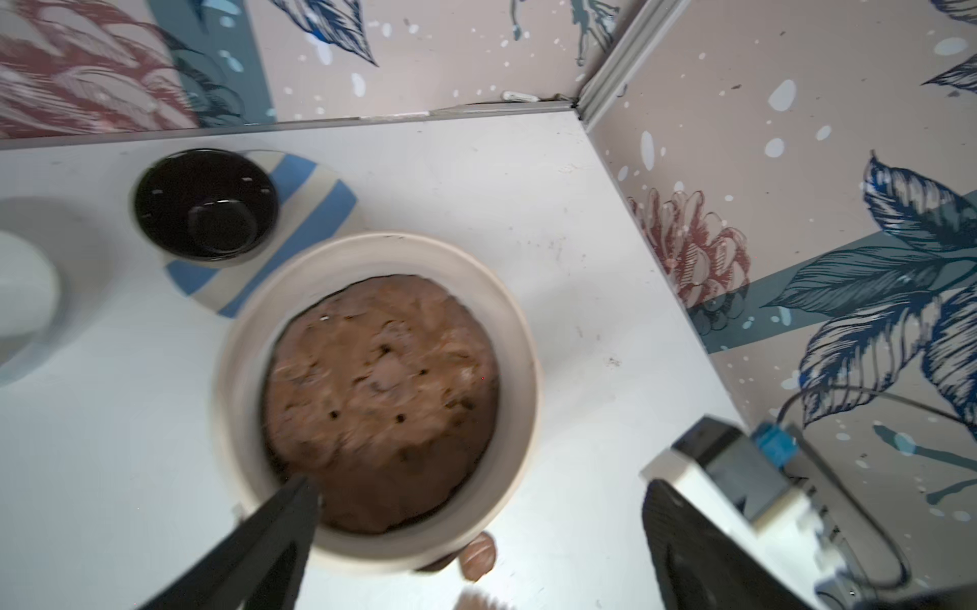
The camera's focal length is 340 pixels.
Operator: In the image seen by the wrist camera, must the arm shift upward or downward to aim at the black bowl at (205, 202)? Reply in plain English.
Robot: Up, in the camera frame.
Operator: How far does the arm still need to advance before the fingertips are even with the black bowl at (205, 202)? I need it in cm. Roughly is fine. Reply in plain English.
Robot: Around 29cm to go.
Operator: gripper axis vs the small white bowl at (351, 259): inside 4cm? Return a boolean.
Robot: False
